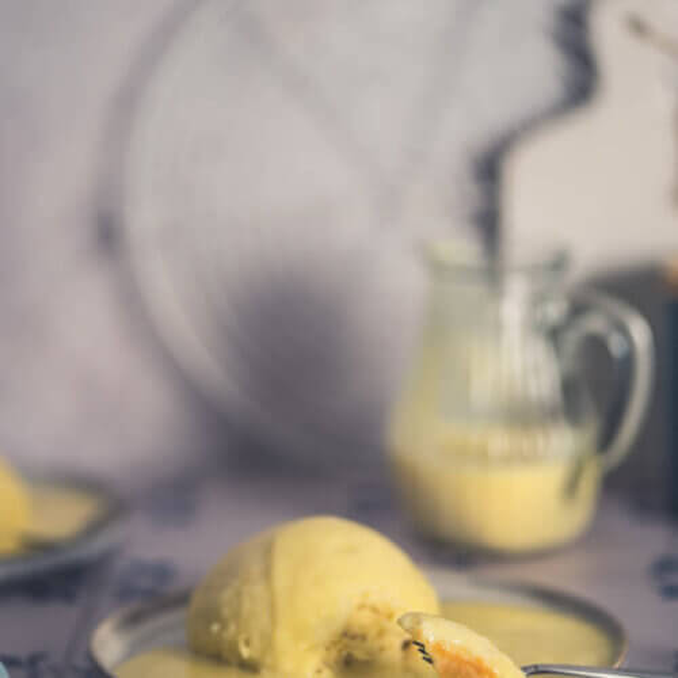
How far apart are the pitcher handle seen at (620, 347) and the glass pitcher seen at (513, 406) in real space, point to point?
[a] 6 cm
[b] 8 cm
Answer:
a
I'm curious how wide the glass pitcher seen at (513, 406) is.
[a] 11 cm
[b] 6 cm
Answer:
a
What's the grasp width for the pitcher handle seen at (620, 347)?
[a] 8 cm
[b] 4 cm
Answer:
b
